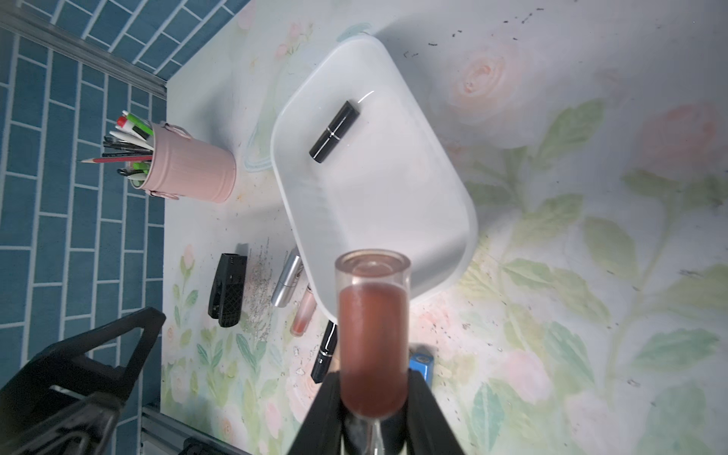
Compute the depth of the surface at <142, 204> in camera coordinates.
61.5 cm
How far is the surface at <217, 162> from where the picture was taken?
42.4 cm
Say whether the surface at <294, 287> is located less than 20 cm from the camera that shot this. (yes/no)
no
